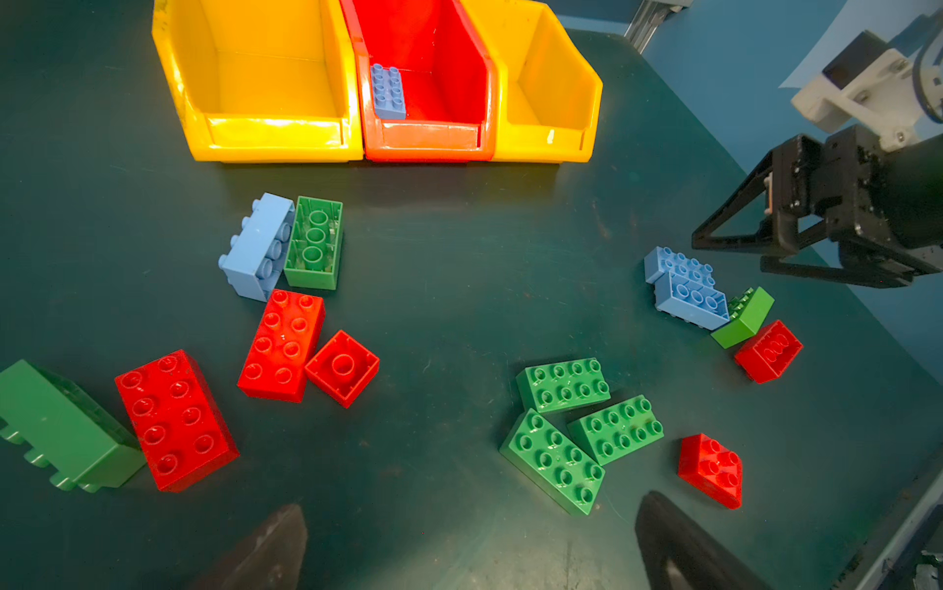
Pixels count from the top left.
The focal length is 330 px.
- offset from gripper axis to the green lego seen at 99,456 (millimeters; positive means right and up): (-165, -31)
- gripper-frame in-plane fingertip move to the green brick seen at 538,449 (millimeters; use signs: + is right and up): (50, -81)
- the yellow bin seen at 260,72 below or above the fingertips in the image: above
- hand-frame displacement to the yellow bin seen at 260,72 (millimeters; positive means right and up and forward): (-191, 142, 321)
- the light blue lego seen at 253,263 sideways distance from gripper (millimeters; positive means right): -129
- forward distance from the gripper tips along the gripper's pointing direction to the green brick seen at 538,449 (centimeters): 9.5
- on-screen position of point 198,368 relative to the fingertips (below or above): above
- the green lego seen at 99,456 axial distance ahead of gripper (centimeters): 4.8
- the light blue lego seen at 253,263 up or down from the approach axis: up
